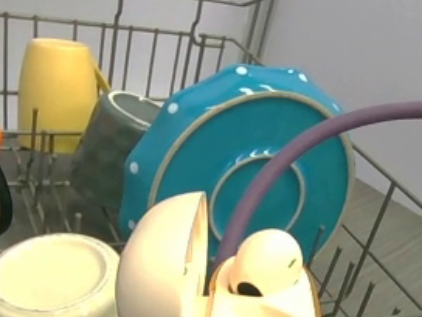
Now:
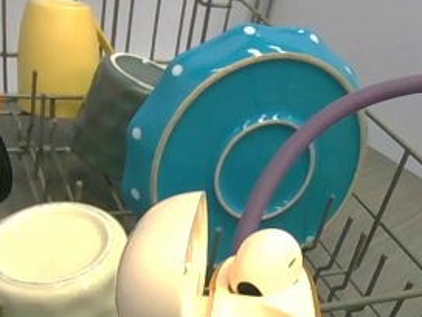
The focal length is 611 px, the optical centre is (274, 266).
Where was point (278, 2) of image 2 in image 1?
[269, 42]
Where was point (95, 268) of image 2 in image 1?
[94, 295]
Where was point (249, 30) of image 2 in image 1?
[241, 70]
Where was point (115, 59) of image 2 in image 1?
[112, 97]
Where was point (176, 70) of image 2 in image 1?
[171, 108]
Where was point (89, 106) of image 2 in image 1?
[87, 142]
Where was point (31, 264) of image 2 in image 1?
[33, 293]
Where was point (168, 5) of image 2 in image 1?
[163, 45]
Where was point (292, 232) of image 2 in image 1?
hidden
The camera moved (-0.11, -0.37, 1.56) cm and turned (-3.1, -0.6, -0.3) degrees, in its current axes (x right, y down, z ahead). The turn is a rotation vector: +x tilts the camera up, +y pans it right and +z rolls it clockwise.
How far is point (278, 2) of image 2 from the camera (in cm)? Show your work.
In image 1: (269, 42)
Lens distortion: small
Without the rotation = (269, 42) rotated by (3.1, 0.6, 0.3) degrees = (277, 4)
Shift in y = 4 - 2 = 2 px, too small to triangulate
Depth ≈ 96.1 cm
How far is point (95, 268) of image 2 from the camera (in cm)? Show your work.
In image 1: (94, 295)
Lens distortion: small
Without the rotation = (94, 295) rotated by (3.1, 0.6, 0.3) degrees = (101, 261)
Shift in y = 261 - 268 = -7 px, too small to triangulate
Depth ≈ 32.7 cm
